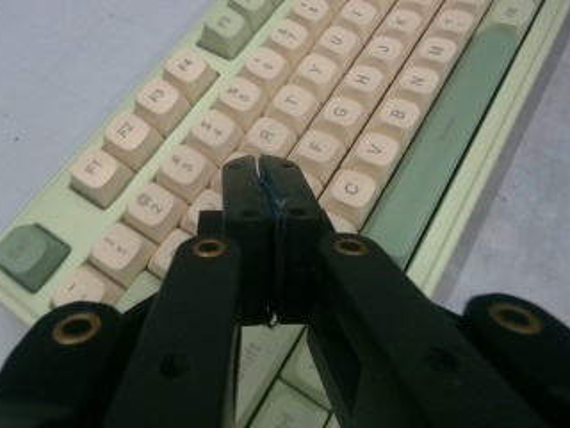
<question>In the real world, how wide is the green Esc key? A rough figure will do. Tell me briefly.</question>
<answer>Just about 20 millimetres.</answer>
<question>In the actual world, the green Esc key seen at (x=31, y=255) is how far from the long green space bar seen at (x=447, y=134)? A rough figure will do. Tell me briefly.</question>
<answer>Looks like 153 millimetres.</answer>
